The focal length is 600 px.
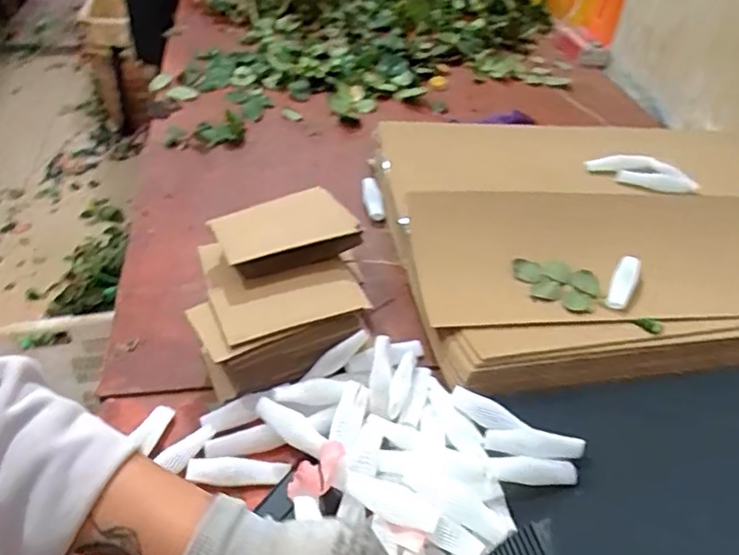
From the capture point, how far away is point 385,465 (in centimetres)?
51.7

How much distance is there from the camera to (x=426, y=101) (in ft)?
3.808

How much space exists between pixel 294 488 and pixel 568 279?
1.308ft

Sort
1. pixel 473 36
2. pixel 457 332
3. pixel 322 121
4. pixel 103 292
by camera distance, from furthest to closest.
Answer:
pixel 103 292 > pixel 473 36 > pixel 322 121 > pixel 457 332

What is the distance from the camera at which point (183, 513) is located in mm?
331

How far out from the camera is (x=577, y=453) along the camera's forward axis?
21.52 inches

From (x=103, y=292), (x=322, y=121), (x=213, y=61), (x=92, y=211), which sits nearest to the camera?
(x=322, y=121)

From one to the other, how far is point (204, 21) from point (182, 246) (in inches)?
38.27

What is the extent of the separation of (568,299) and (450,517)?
12.90 inches

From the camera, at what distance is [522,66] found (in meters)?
1.322

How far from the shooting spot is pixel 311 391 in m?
0.581

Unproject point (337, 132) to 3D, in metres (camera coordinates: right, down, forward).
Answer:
(-0.058, -0.259, 1.076)

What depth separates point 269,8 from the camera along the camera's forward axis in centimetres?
146.5

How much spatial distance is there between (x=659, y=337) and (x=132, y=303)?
59.3cm

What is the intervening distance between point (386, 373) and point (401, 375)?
0.056 feet

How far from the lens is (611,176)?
0.921 metres

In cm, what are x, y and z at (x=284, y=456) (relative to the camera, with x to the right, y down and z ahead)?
(-7.7, 16.3, 54.8)

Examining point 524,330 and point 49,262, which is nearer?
point 524,330

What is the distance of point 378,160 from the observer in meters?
0.947

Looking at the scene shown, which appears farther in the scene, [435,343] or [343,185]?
[343,185]

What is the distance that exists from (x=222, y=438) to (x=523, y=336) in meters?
0.318

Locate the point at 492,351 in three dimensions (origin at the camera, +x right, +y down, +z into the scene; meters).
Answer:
(0.123, 0.074, 0.603)

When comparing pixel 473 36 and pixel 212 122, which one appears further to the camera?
pixel 473 36
